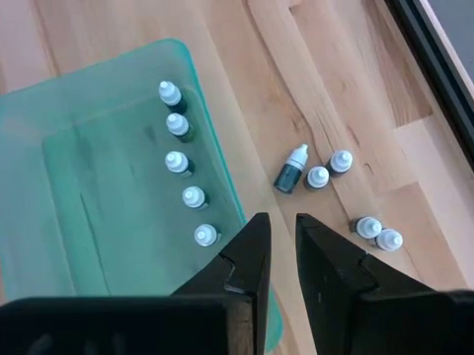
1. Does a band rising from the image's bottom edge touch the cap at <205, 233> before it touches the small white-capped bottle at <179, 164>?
Yes.
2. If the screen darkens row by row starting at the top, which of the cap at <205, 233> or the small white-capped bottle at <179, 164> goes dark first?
The small white-capped bottle.
